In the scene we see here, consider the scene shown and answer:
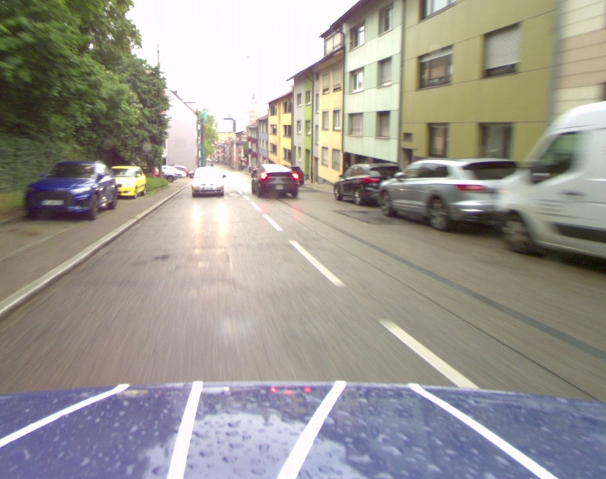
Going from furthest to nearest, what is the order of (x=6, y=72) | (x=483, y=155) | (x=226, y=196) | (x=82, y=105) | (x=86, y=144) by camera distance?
(x=226, y=196) > (x=86, y=144) > (x=82, y=105) > (x=483, y=155) > (x=6, y=72)

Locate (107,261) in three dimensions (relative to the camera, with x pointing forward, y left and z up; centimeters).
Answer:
(735, 361, -45)

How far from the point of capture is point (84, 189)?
10.2 meters

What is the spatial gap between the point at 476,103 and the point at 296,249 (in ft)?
31.8

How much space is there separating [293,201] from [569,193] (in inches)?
498

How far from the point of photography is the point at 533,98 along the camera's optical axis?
1266cm

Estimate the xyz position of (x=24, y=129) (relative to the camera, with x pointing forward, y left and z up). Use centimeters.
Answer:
(1345, 1032, 395)

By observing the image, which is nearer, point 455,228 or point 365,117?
point 455,228

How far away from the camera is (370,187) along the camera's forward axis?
53.8ft

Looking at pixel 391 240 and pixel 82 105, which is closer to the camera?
pixel 391 240

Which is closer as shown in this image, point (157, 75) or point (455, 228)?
point (455, 228)

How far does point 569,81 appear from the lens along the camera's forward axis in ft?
37.7

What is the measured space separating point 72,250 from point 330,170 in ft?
86.6

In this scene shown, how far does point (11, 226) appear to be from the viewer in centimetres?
943

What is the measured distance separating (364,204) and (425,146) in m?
3.94

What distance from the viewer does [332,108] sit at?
31.0m

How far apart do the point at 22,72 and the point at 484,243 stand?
482 inches

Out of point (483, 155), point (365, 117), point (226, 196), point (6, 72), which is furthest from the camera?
point (365, 117)

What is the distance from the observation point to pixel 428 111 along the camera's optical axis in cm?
1803

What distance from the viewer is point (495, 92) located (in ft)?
46.3

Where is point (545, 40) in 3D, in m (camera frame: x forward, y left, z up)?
(12.03, -6.02, 5.18)

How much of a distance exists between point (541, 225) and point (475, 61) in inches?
361

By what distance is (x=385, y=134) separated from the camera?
22766 millimetres
